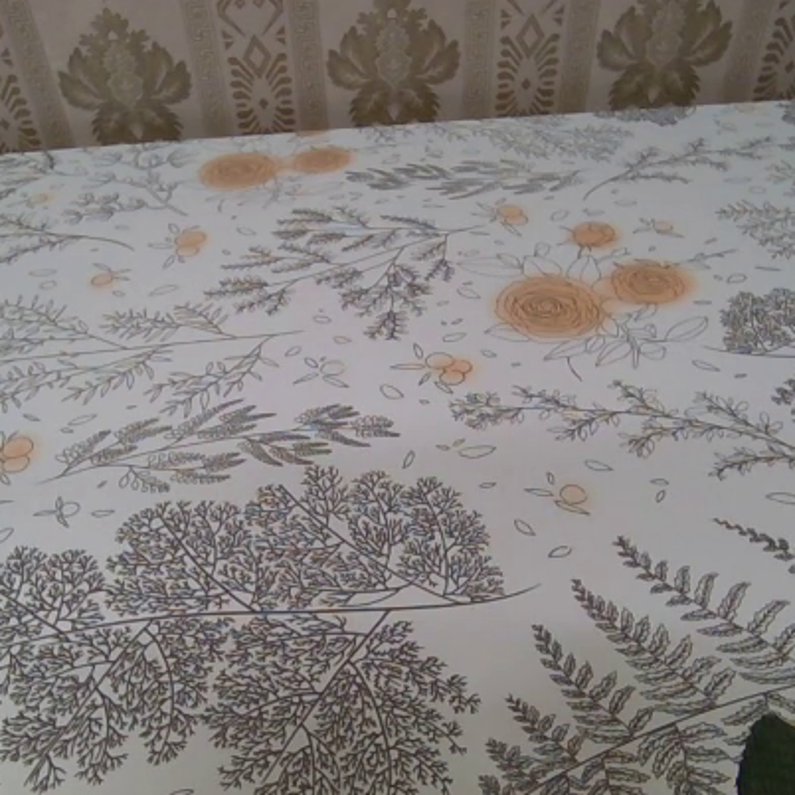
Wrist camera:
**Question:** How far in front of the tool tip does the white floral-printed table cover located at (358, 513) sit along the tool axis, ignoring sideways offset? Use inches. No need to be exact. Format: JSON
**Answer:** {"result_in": 5}

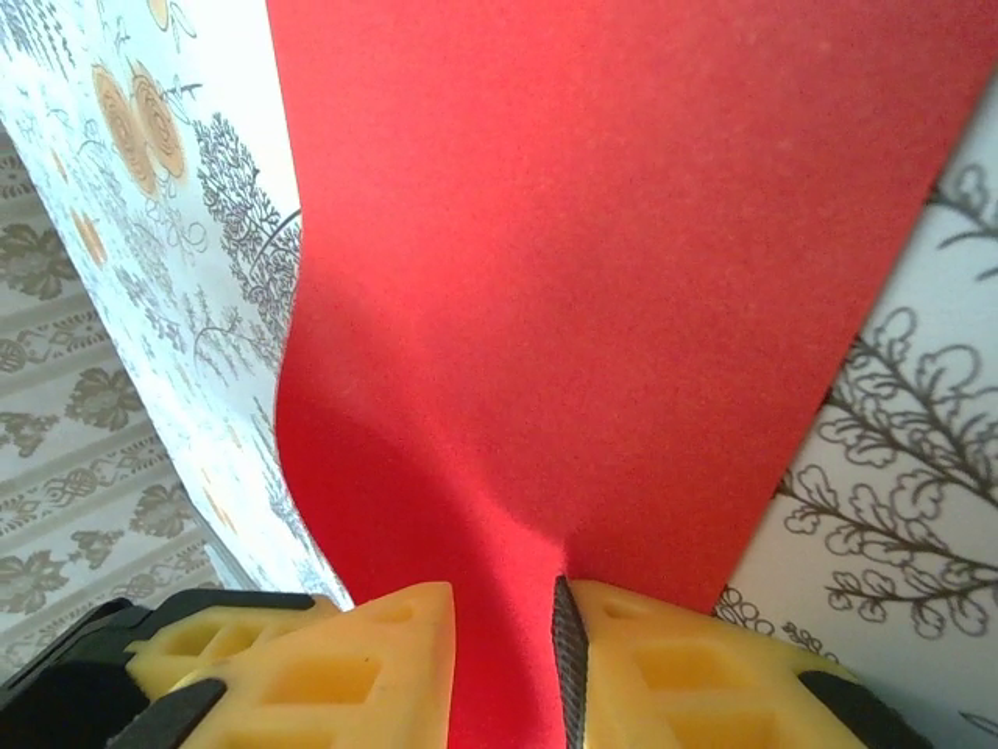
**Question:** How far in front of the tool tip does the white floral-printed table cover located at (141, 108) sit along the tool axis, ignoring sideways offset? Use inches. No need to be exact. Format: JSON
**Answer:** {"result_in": 4}

